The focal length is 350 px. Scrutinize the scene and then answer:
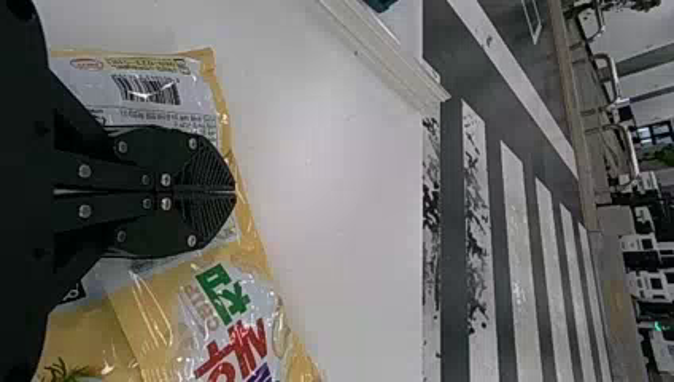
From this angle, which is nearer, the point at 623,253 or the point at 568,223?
the point at 568,223

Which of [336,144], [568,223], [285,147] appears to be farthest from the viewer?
[568,223]

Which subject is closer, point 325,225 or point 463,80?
point 325,225

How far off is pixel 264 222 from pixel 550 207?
4.379 metres

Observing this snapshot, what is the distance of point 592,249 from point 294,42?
6365 mm

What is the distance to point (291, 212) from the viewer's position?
0.952ft

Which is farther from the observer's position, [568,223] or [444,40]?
[568,223]

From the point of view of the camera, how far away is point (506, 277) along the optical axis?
2.585m

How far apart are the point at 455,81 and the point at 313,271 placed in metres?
2.584

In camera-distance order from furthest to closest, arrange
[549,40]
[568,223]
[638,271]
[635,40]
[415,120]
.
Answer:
[635,40] > [638,271] > [549,40] > [568,223] > [415,120]

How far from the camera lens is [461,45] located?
2.808m

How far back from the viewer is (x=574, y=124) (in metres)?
5.773

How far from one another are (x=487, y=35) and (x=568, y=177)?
2.780m

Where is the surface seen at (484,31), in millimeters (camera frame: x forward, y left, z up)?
(3329, -1374, 1538)

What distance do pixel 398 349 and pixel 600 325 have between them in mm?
5762

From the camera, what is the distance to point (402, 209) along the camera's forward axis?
1.335ft

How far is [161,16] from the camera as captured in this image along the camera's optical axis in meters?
0.239

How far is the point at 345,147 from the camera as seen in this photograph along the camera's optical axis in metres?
0.354

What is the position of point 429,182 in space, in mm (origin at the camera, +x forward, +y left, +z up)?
(2010, -509, 42)

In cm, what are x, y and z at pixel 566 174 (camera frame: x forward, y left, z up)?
(494.2, -323.3, 21.9)

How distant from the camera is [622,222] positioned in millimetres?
5265

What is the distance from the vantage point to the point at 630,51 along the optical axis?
8574 millimetres

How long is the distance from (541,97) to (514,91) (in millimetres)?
1286
